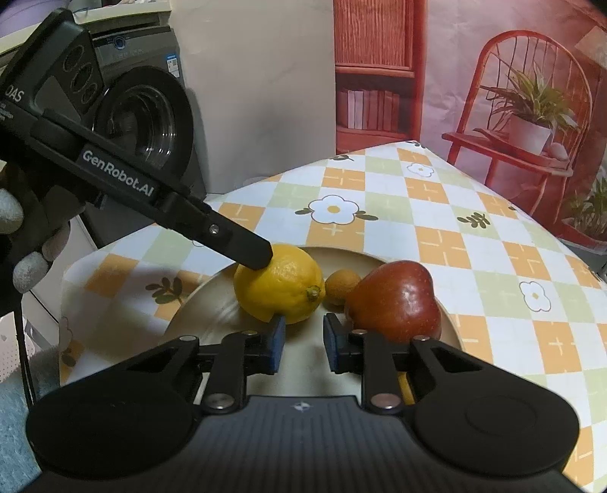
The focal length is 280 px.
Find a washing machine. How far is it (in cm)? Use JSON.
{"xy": [151, 124], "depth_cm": 88.0}
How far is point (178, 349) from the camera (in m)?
0.079
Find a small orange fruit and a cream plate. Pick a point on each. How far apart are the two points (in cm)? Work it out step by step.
Small orange fruit: pixel (341, 285), depth ≈ 18.9 cm
Cream plate: pixel (212, 322), depth ≈ 19.1 cm
Gap in the image plane ≈ 9.5 cm
Depth gap = 19.1 - 18.9 = 0.2 cm
Straight-line distance = √(gap in the image plane² + depth gap²) = √(9.5² + 0.2²) = 9.5 cm
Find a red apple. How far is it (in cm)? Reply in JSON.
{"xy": [399, 303], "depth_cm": 14.3}
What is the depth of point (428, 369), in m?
0.065
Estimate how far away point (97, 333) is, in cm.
19.4
